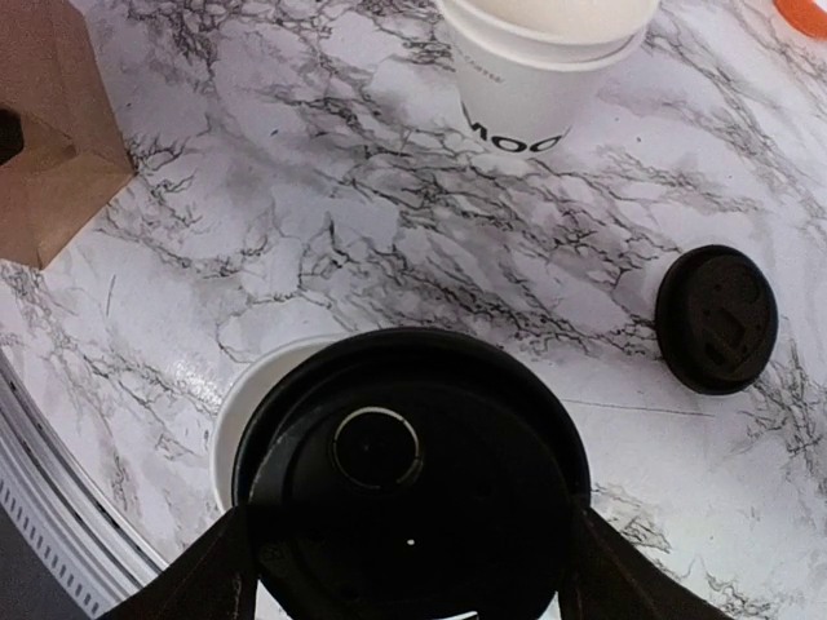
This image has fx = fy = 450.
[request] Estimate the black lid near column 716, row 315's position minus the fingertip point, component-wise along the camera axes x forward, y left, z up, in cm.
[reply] [11.2, -17.3, 4.7]
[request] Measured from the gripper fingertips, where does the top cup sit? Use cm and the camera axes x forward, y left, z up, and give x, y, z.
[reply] [2.6, -4.9, 14.1]
